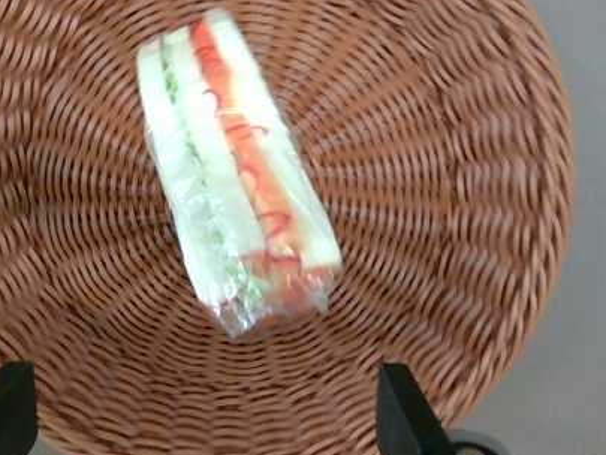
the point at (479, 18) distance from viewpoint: 253 millimeters.
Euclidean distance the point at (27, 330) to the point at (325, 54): 198 millimeters.
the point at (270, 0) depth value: 276 millimeters.
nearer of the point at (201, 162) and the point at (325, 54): The point at (201, 162).
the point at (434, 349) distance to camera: 295 millimeters.
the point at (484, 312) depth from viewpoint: 283 millimeters.
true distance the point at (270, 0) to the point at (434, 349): 189 millimeters.
